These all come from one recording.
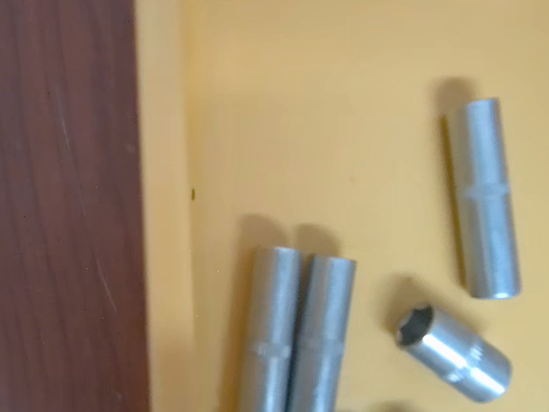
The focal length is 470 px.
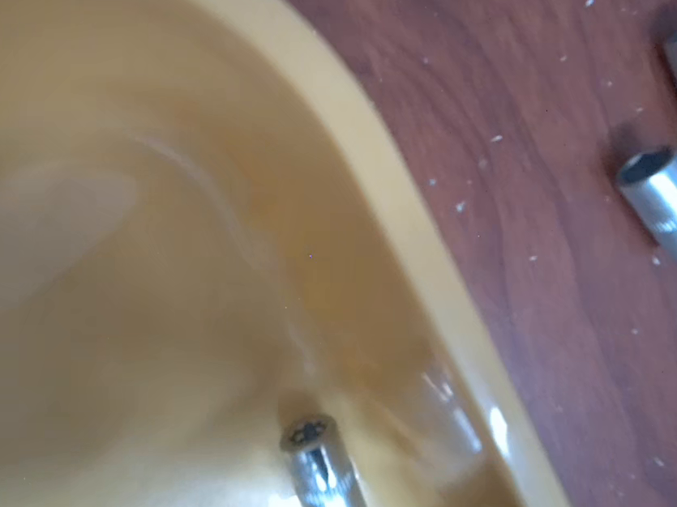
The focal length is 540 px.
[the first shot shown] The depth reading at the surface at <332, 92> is 135 mm.
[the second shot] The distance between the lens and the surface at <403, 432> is 138 mm.
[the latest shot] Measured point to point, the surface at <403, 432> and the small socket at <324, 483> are 23 mm apart.
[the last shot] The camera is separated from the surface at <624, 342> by 154 mm.
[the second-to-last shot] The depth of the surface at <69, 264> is 122 mm.
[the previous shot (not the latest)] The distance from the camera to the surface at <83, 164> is 124 mm.
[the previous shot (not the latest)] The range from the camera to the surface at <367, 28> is 138 mm.
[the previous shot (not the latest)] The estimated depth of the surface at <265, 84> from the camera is 132 mm.
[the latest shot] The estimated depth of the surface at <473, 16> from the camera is 133 mm.
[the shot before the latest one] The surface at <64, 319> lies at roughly 121 mm from the camera.
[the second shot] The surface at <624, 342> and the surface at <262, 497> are 100 mm apart.
